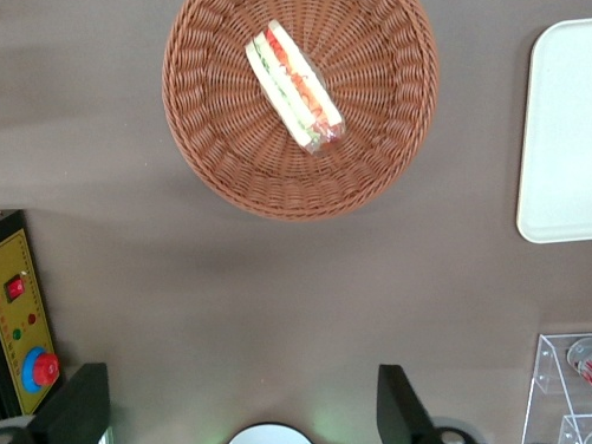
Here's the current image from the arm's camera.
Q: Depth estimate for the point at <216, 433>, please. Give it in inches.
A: Approximately 28.2 inches
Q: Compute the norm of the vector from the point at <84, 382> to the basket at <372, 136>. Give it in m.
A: Approximately 0.470 metres
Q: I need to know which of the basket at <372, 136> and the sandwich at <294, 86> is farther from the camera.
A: The basket
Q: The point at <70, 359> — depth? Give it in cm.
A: Approximately 66.5 centimetres
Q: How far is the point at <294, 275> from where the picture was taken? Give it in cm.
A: Approximately 62.4 centimetres
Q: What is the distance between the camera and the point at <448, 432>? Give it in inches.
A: Approximately 4.2 inches
